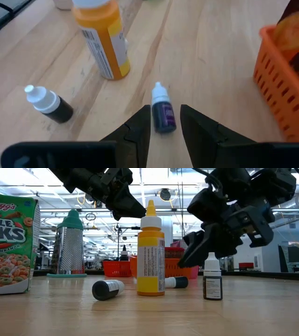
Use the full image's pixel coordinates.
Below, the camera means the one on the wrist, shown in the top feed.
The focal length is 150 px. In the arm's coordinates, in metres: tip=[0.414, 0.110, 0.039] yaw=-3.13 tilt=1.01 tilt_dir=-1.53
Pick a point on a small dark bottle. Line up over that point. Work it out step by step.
Small dark bottle: at (163, 112)
Spot straight below the gripper: (163, 123)
Error right in the image ≈ 0.000 m
Error up in the image ≈ 0.010 m
Image right, in the arm's axes = (cos(yaw), sin(yaw)) = (cos(-3.13), sin(-3.13)) = (-1.000, -0.012)
Image up, in the arm's axes = (-sin(yaw), cos(yaw)) = (0.012, -1.000)
Move = error right × image right + error up × image up = 0.000 × (-1.000, -0.012) + 0.010 × (0.012, -1.000) = (0.000, -0.010) m
Target = tip + move = (0.414, 0.110) + (0.000, -0.010) = (0.414, 0.100) m
Length of the move = √(0.000² + (-0.010)²) = 0.010 m
Lined up already (within 0.02 m)? 0.010 < 0.02, so yes
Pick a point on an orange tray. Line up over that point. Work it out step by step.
Orange tray: at (280, 74)
Spot straight below the gripper: (163, 123)
Error right in the image ≈ 0.091 m
Error up in the image ≈ 0.027 m
Image right, in the arm's axes = (cos(yaw), sin(yaw)) = (cos(-3.13), sin(-3.13)) = (-1.000, -0.012)
Image up, in the arm's axes = (-sin(yaw), cos(yaw)) = (0.012, -1.000)
Move = error right × image right + error up × image up = 0.091 × (-1.000, -0.012) + 0.027 × (0.012, -1.000) = (-0.091, -0.028) m
Target = tip + move = (0.414, 0.110) + (-0.091, -0.028) = (0.323, 0.082) m
Length of the move = √((-0.091)² + (-0.028)²) = 0.095 m
Lined up already (within 0.02 m)? 0.095 ≥ 0.02, so no
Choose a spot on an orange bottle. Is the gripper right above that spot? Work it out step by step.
Orange bottle: at (103, 39)
Spot straight below the gripper: (163, 123)
Error right in the image ≈ -0.047 m
Error up in the image ≈ 0.052 m
Image right, in the arm's axes = (cos(yaw), sin(yaw)) = (cos(-3.13), sin(-3.13)) = (-1.000, -0.012)
Image up, in the arm's axes = (-sin(yaw), cos(yaw)) = (0.012, -1.000)
Move = error right × image right + error up × image up = -0.047 × (-1.000, -0.012) + 0.052 × (0.012, -1.000) = (0.048, -0.051) m
Target = tip + move = (0.414, 0.110) + (0.048, -0.051) = (0.462, 0.059) m
Length of the move = √(0.048² + (-0.051)²) = 0.070 m
Lined up (within 0.02 m)? 0.070 ≥ 0.02, so no
